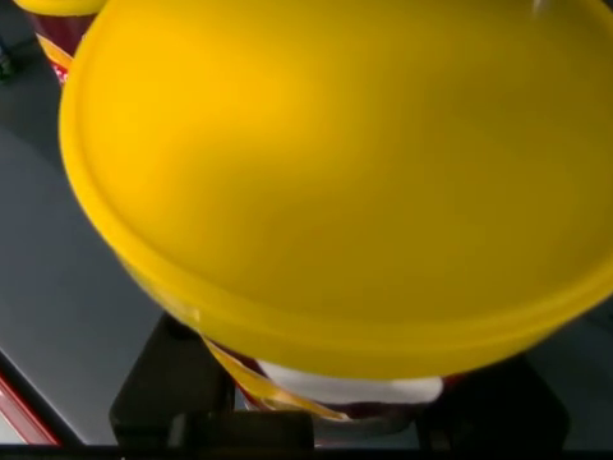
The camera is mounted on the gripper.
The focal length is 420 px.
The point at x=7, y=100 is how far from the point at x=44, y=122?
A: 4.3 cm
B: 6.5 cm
B: 6.5 cm
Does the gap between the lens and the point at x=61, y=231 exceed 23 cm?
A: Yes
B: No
A: Yes
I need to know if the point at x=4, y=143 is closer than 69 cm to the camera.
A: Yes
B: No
A: Yes
